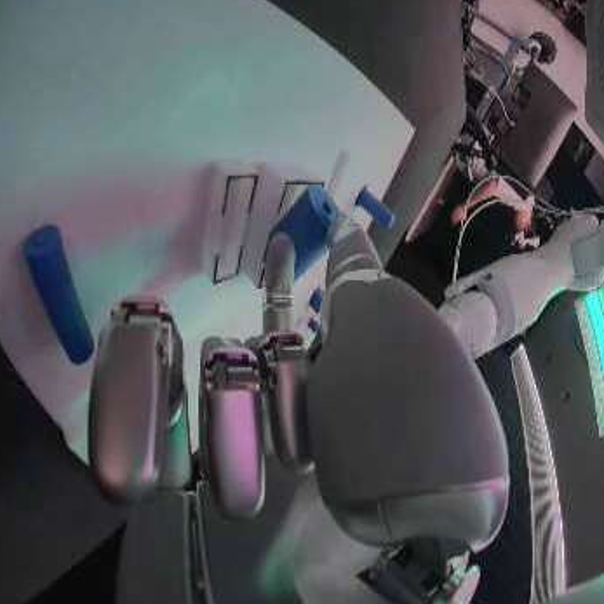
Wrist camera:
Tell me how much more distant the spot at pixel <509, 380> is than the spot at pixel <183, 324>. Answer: 204.5 cm
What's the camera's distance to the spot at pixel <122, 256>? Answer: 8.9 cm
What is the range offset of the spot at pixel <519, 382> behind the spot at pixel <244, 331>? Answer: 193.1 cm
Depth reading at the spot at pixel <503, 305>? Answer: 29.3 cm
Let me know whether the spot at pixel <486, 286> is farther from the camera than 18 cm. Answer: yes
